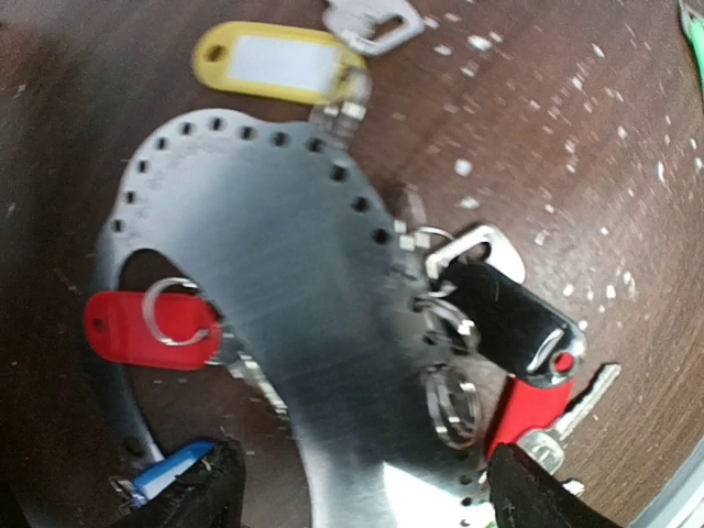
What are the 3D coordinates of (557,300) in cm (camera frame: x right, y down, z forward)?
(5.8, 0.8, 9.9)

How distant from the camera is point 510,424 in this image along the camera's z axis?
0.10m

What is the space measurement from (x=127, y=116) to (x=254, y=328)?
0.254 feet

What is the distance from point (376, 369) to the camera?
0.318ft

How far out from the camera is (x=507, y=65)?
91 mm

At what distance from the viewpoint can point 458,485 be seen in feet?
0.33

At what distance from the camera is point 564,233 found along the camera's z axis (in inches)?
3.82

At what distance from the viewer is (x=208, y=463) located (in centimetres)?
7.7

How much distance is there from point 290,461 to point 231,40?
0.420 ft

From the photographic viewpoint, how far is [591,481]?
10.7cm

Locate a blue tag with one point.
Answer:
[176,470]

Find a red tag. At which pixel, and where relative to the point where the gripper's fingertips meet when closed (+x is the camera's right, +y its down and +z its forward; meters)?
(149, 328), offset (-0.062, -0.037, 0.000)

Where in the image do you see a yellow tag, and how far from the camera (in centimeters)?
[275,57], 8.9 centimeters

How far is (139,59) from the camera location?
0.09m

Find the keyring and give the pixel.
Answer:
(202, 333)

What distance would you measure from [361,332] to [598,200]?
0.08 m

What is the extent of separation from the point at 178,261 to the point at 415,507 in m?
0.10

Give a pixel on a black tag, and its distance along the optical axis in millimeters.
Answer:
[506, 315], 93 millimeters

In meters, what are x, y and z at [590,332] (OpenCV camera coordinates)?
(0.071, 0.018, 0.100)
